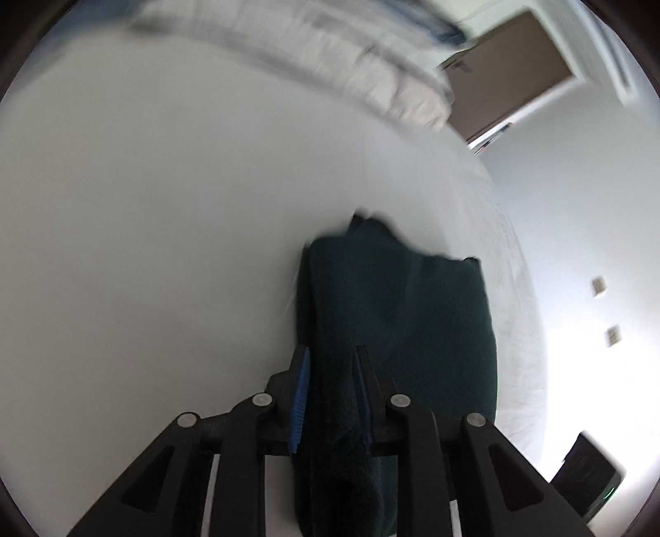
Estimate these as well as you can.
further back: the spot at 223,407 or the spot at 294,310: the spot at 294,310
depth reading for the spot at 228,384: 0.136 m
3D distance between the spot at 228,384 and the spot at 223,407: 0.015 m
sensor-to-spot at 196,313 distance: 0.140 m
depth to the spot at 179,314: 0.133 m
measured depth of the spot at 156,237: 0.137 m
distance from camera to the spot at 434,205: 0.396 m
